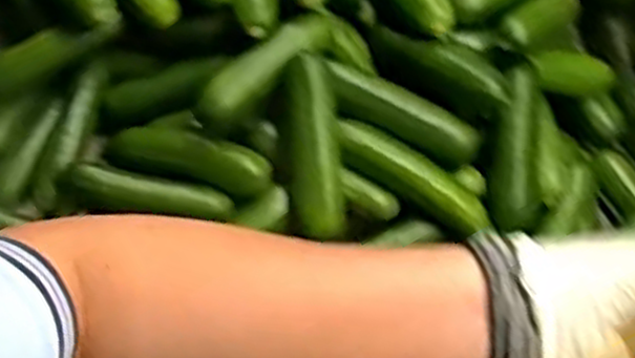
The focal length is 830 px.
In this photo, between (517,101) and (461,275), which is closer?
(461,275)

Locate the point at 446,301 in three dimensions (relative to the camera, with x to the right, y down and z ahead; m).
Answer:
(0.052, 0.051, 0.357)

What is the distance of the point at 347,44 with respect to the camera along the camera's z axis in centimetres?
59.1

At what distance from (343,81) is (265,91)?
5.2cm

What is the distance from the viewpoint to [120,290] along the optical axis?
1.153 feet

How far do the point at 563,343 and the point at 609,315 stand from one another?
0.073ft

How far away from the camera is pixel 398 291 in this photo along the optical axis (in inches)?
14.12

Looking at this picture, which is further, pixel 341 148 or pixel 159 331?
pixel 341 148

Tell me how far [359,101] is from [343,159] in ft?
0.129

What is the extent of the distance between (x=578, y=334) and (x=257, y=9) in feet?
1.010

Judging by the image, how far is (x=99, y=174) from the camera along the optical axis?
562mm

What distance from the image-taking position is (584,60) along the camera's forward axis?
61.6cm

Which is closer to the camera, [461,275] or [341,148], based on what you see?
[461,275]

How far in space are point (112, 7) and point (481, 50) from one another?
0.848 feet

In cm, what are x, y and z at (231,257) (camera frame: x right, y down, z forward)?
(-3.8, 3.4, 36.0)

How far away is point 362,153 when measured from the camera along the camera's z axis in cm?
55.9

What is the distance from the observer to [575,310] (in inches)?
14.13

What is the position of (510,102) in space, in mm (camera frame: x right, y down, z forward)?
(122, -49, 569)

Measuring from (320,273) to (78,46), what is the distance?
0.310 m

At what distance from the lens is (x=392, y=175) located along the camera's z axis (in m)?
0.564

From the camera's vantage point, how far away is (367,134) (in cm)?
56.3
